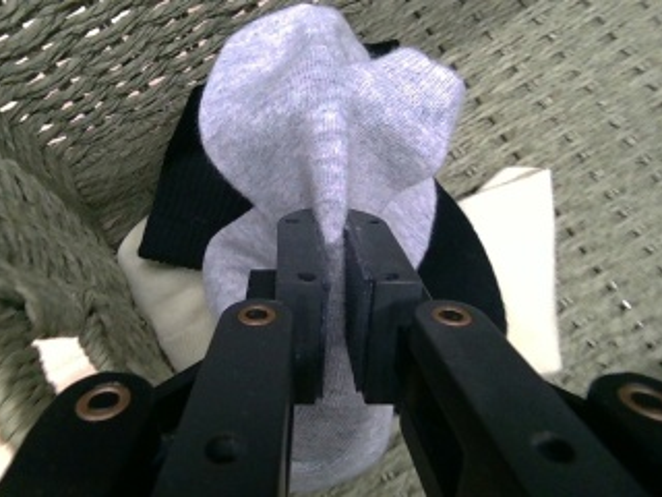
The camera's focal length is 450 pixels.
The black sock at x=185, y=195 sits 0.176 meters from the camera.
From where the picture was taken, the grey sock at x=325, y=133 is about 0.110 meters away.
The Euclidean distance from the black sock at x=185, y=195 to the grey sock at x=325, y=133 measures 0.087 meters.
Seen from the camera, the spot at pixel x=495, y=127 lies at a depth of 0.217 meters.
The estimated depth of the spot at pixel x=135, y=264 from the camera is 0.182 meters.
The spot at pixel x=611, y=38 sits 0.230 meters from the camera.
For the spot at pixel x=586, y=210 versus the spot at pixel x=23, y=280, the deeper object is the spot at pixel x=586, y=210.
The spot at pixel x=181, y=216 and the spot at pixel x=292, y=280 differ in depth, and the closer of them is the spot at pixel x=292, y=280.
